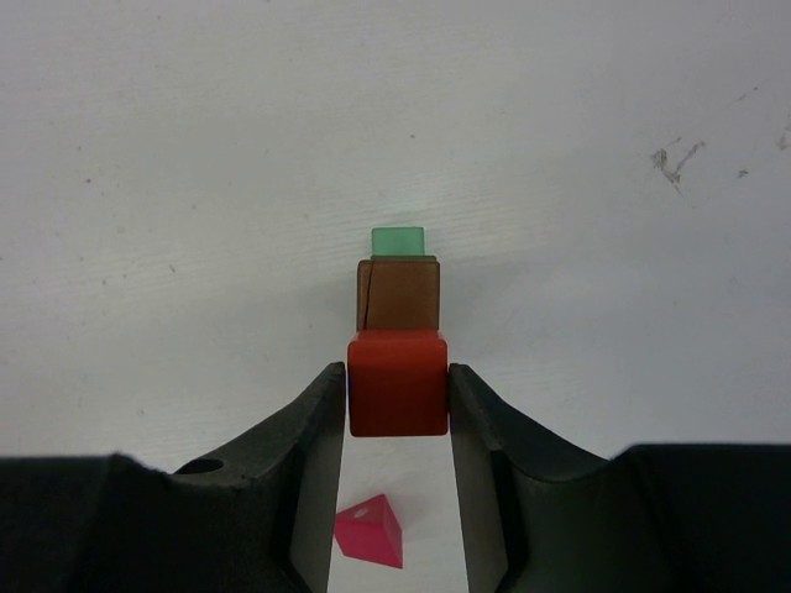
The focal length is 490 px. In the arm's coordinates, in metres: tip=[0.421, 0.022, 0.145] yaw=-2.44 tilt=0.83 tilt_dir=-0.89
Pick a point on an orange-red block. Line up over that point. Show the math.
Orange-red block: at (397, 365)
Going straight down, the gripper lands at: (400, 362)
Offset right in the picture ≈ -0.002 m
Offset up in the picture ≈ 0.001 m
Picture right, in the arm's axes = (cos(yaw), sin(yaw)) = (cos(-2.44), sin(-2.44)) = (-0.764, -0.645)
Picture up, in the arm's axes = (-sin(yaw), cos(yaw)) = (0.645, -0.764)
Move = offset right × picture right + offset up × picture up = -0.002 × (-0.764, -0.645) + 0.001 × (0.645, -0.764) = (0.002, 0.001) m
Goal = tip + move = (0.421, 0.022) + (0.002, 0.001) = (0.423, 0.023) m
Distance to move = √(0.002² + 0.001²) = 0.002 m
Lined up before moving (within 0.02 m)? 0.002 < 0.02, so yes
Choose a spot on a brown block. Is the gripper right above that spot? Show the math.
Brown block: at (397, 287)
Going straight down, the gripper lands at: (400, 362)
Offset right in the picture ≈ -0.002 m
Offset up in the picture ≈ 0.023 m
Picture right, in the arm's axes = (cos(yaw), sin(yaw)) = (cos(-2.44), sin(-2.44)) = (-0.764, -0.645)
Picture up, in the arm's axes = (-sin(yaw), cos(yaw)) = (0.645, -0.764)
Move = offset right × picture right + offset up × picture up = -0.002 × (-0.764, -0.645) + 0.023 × (0.645, -0.764) = (0.016, -0.016) m
Goal = tip + move = (0.421, 0.022) + (0.016, -0.016) = (0.437, 0.006) m
Distance to move = √(0.016² + (-0.016)²) = 0.023 m
Lined up (within 0.02 m)? 0.023 ≥ 0.02, so no
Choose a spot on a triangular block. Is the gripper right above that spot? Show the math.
Triangular block: at (366, 528)
Going straight down, the gripper lands at: (400, 362)
Offset right in the picture ≈ -0.020 m
Offset up in the picture ≈ -0.122 m
Picture right, in the arm's axes = (cos(yaw), sin(yaw)) = (cos(-2.44), sin(-2.44)) = (-0.764, -0.645)
Picture up, in the arm's axes = (-sin(yaw), cos(yaw)) = (0.645, -0.764)
Move = offset right × picture right + offset up × picture up = -0.020 × (-0.764, -0.645) + (-0.122) × (0.645, -0.764) = (-0.063, 0.106) m
Goal = tip + move = (0.421, 0.022) + (-0.063, 0.106) = (0.358, 0.128) m
Distance to move = √((-0.063)² + 0.106²) = 0.123 m
Lined up (within 0.02 m)? 0.123 ≥ 0.02, so no
